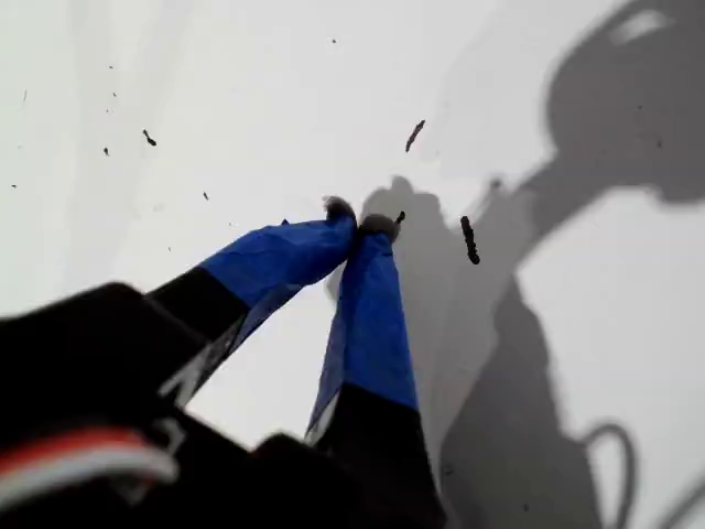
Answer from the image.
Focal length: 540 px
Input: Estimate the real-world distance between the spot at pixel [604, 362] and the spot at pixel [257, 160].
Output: 5.9 inches
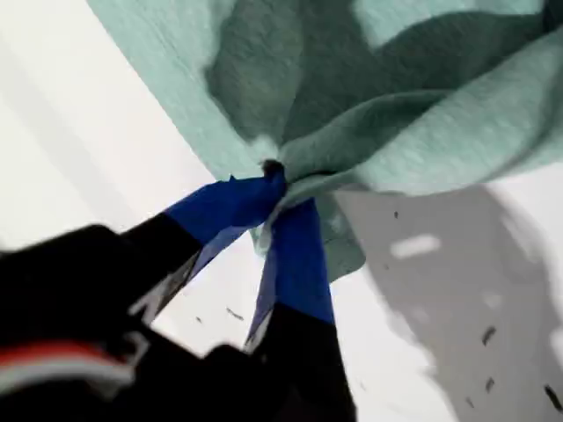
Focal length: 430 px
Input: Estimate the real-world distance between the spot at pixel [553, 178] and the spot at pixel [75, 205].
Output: 10.1 inches
